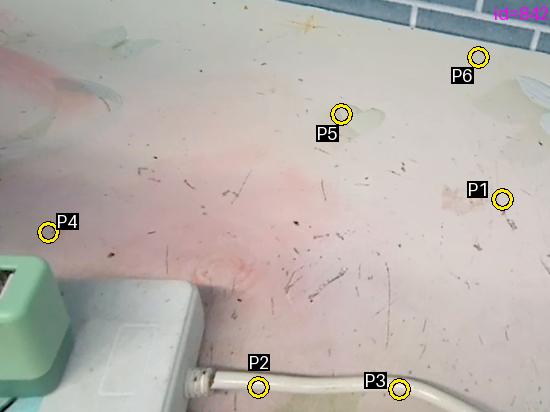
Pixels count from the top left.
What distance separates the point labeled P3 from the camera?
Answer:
Approx. 10.2 in
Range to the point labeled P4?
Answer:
Approx. 13.5 in
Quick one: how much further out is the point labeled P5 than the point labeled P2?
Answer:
Approx. 5.8 in
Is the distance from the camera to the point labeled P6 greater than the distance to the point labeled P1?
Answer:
Yes
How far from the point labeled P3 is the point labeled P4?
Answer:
Approx. 8.0 in
